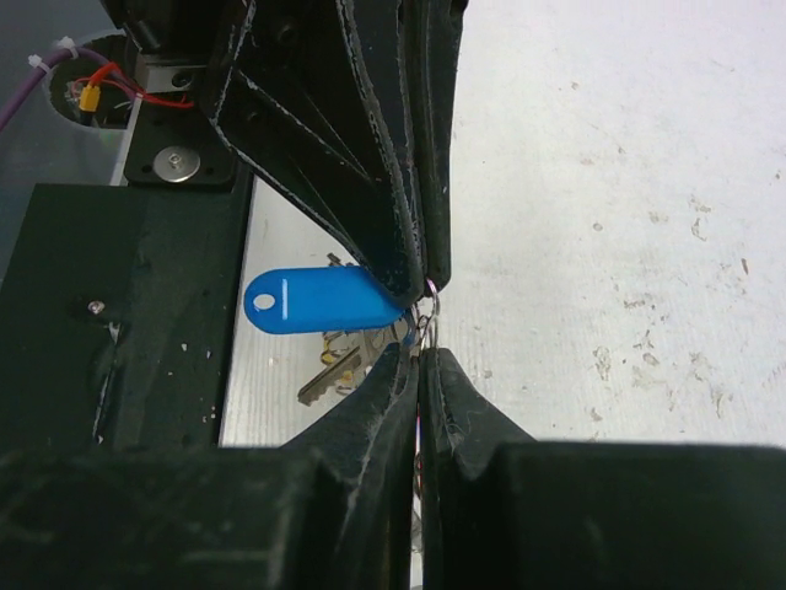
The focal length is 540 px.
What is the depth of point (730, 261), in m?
0.381
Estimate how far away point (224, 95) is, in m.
0.146
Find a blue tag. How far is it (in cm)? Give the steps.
Pixel: (318, 301)
Edges: (242, 303), (388, 296)
Size in pixels = sqrt((388 - 242)^2 + (303 - 296)^2) = 146 px
True size ≈ 4.3 cm
Distance from the camera = focal length * true size / size in pixels = 540 * 4.3 / 146 = 15.9 cm
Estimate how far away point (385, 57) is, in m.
0.125
